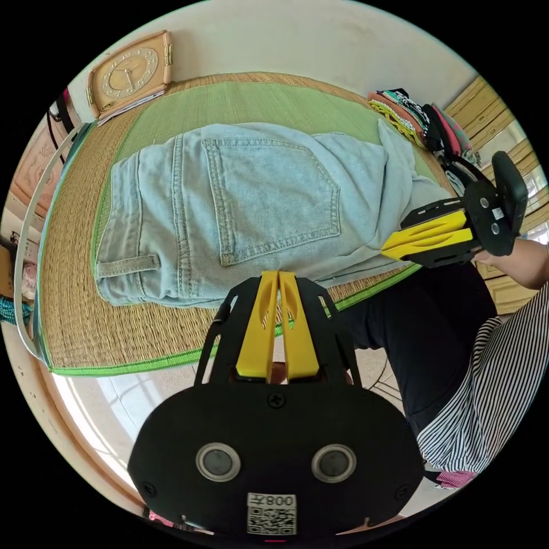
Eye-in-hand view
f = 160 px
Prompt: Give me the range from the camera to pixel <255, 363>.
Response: Approx. 6.4 cm

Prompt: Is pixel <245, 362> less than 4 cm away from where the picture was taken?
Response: No

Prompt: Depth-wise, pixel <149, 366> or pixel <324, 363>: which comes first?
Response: Pixel <324, 363>

